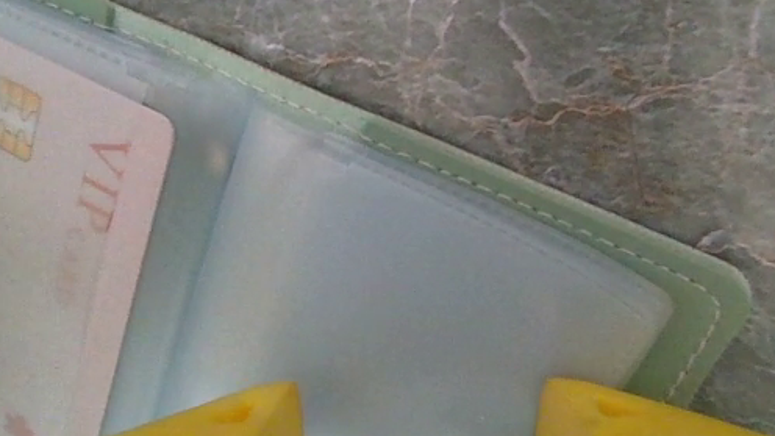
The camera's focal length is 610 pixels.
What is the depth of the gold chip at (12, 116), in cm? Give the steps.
Real size ~ 1.1 cm
Edges: (6, 153), (19, 85)
Size in pixels = sqrt((19 - 6)**2 + (153 - 85)**2) = 69 px
Distance from the camera = focal length * real size / size in pixels = 610 * 1.1 / 69 = 9.7 cm
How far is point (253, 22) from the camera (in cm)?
9.1
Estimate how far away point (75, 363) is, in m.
0.11
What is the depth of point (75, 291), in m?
0.10
